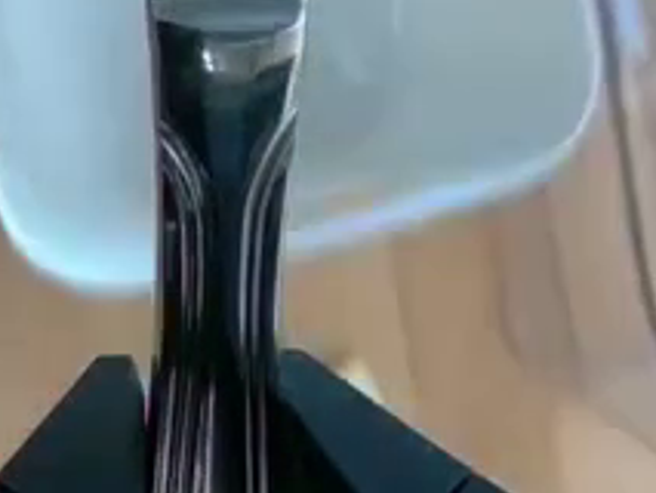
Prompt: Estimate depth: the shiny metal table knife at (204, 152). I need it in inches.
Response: about 3.6 in

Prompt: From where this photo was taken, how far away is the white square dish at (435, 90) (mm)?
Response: about 276 mm

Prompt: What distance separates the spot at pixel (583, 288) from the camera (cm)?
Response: about 33.9 cm

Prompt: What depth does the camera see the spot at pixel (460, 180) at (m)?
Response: about 0.236 m

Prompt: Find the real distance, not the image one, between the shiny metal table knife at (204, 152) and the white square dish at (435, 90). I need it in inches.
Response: about 7.5 in

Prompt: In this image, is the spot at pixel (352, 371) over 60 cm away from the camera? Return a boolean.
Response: false

